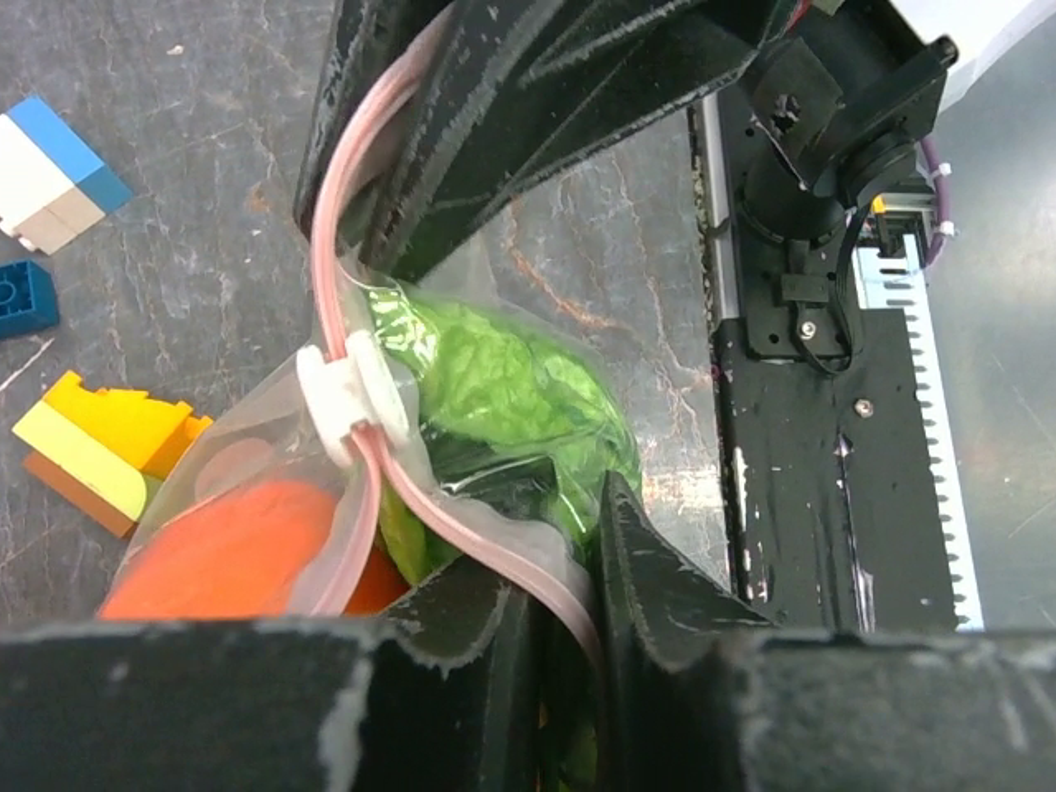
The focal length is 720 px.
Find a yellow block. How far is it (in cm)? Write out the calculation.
Pixel: (144, 428)
Edges: (104, 446), (139, 391)
Size in pixels = √((139 − 104)² + (446 − 391)²) = 65 px
Actual size ≈ 3.1 cm
Depth = focal length × actual size / size in pixels = 720 × 3.1 / 65 = 34.3 cm
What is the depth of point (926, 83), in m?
0.296
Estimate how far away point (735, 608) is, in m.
0.081
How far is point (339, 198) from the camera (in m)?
0.100
